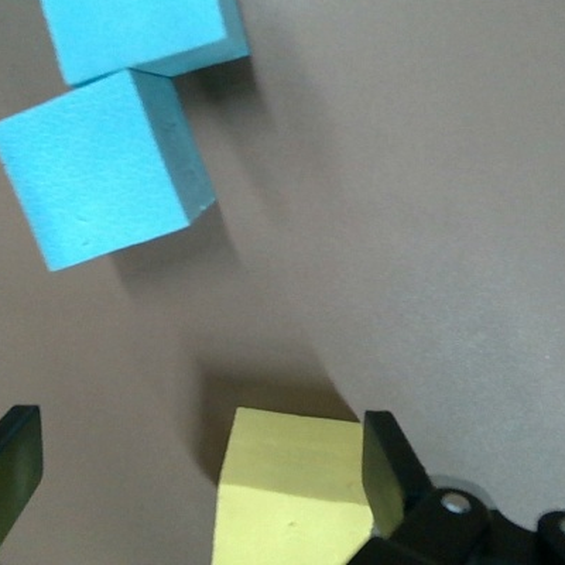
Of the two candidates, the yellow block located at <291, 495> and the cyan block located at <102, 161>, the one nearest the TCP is the yellow block.
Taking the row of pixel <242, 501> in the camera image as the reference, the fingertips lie above it.
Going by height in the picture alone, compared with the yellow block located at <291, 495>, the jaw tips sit higher.
